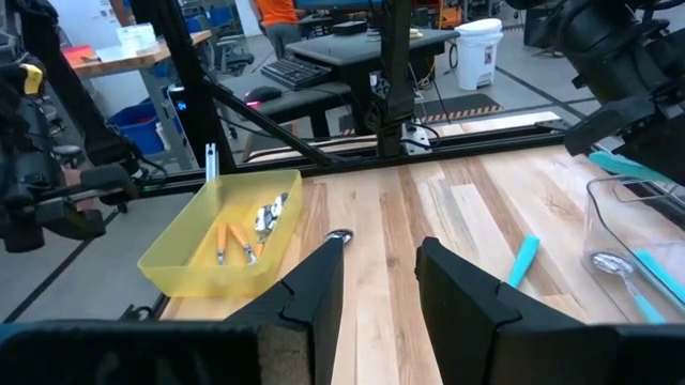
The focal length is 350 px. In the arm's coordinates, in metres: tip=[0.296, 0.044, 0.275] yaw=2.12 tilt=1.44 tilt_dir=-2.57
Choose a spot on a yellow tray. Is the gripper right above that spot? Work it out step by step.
Yellow tray: pixel (182, 277)
Going straight down, the gripper lands: below the image
Offset right in the image ≈ -0.276 m
Offset up in the image ≈ 0.277 m
Image right, in the arm's axes = (cos(yaw), sin(yaw)) = (cos(2.12), sin(2.12)) = (-0.522, 0.853)
Image up, in the arm's axes = (-sin(yaw), cos(yaw)) = (-0.853, -0.522)
Move = offset right × image right + offset up × image up = -0.276 × (-0.522, 0.853) + 0.277 × (-0.853, -0.522) = (-0.092, -0.380) m
Target = tip + move = (0.296, 0.044) + (-0.092, -0.380) = (0.204, -0.336) m
Length of the move = √((-0.092)² + (-0.380)²) = 0.391 m
Lined up (within 0.02 m)? 0.391 ≥ 0.02, so no
